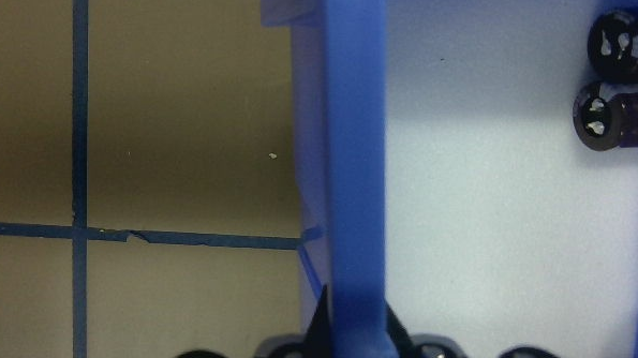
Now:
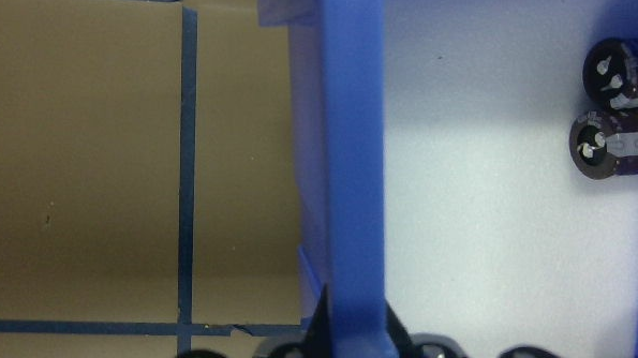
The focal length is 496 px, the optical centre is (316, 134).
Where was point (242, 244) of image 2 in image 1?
[138, 149]
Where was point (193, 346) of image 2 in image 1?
[89, 251]
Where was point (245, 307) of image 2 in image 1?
[140, 213]
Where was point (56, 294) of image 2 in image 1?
out of view
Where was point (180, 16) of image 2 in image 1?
out of view
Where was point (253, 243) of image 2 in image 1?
[149, 149]
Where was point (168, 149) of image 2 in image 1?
[61, 47]
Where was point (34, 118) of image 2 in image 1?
out of view
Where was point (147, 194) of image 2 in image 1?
[39, 93]
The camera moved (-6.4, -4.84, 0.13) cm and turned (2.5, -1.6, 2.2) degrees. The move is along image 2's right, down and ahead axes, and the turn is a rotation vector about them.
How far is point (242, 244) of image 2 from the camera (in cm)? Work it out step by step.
Match in image 1: (138, 149)
Lens distortion: small
With the camera's turn undone = (138, 149) rotated by (-2.5, 1.6, -2.2) degrees = (154, 177)
Shift in x = 154 - 242 = -88 px
Pixels from centre = 154 - 316 = -162 px
Depth = (focal length * move right - pixels from centre * move ahead) / shift = (496 * (-6.4) - (-162) * 0.13) / (-88) = (-3174.4 - (-21.06)) / (-88) = -3153.34 / (-88) = 35.8 cm
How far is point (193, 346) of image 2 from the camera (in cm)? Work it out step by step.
Match in image 1: (89, 251)
Lens distortion: small
With the camera's turn undone = (89, 251) rotated by (-2.5, 1.6, -2.2) degrees = (108, 281)
Shift in x = 108 - 193 = -85 px
Pixels from centre = 108 - 316 = -208 px
Depth = (focal length * move right - pixels from centre * move ahead) / shift = (496 * (-6.4) - (-208) * 0.13) / (-85) = (-3174.4 - (-27.04)) / (-85) = -3147.36 / (-85) = 37.0 cm
